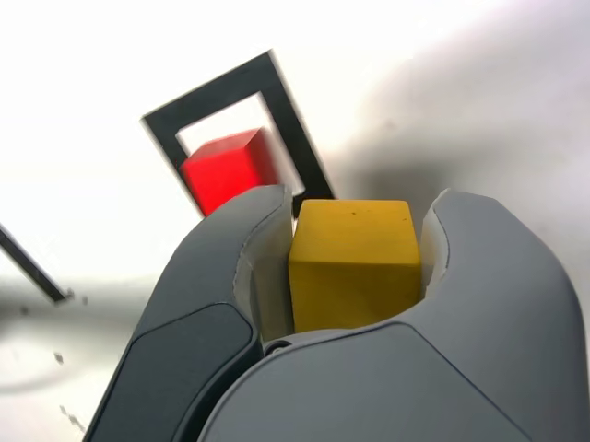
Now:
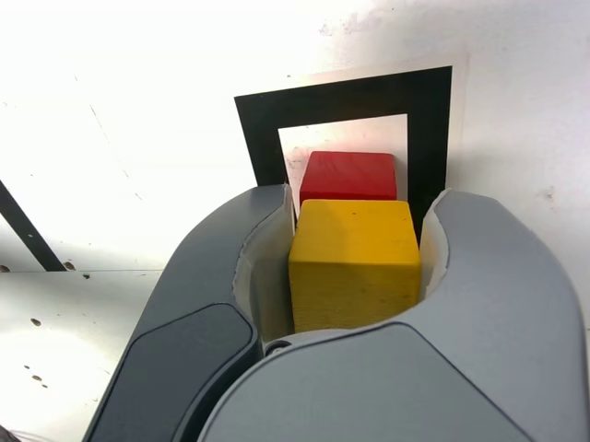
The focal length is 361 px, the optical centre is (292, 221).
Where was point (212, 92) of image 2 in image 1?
[125, 118]
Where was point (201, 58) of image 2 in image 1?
[110, 96]
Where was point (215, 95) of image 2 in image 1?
[127, 120]
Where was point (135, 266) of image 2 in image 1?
[118, 280]
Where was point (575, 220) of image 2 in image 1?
[423, 140]
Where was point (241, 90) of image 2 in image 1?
[143, 111]
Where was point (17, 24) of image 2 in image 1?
out of view
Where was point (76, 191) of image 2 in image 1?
[59, 224]
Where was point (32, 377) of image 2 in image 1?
[70, 419]
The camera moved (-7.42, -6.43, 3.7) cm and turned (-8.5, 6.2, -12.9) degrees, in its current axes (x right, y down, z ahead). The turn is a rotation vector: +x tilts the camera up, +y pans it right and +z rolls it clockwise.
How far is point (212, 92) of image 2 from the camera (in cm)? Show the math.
In image 1: (125, 118)
Lens distortion: small
Corrected for the turn = (125, 118) rotated by (8.5, -6.2, 12.9) degrees = (100, 5)
Shift in x = 100 - 212 = -112 px
Pixels from centre = 100 - 292 = -192 px
Depth = (focal length * move right - pixels from centre * move ahead) / shift = (361 * (-7.42) - (-192) * 3.7) / (-112) = (-2678.62 - (-710.4)) / (-112) = -1968.22 / (-112) = 17.6 cm
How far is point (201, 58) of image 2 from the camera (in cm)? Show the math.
In image 1: (110, 96)
Lens distortion: small
Corrected for the turn = (110, 96) rotated by (8.5, -6.2, 12.9) degrees = (86, -27)
Shift in x = 86 - 201 = -115 px
Pixels from centre = 86 - 292 = -206 px
Depth = (focal length * move right - pixels from centre * move ahead) / shift = (361 * (-7.42) - (-206) * 3.7) / (-115) = (-2678.62 - (-762.2)) / (-115) = -1916.42 / (-115) = 16.7 cm
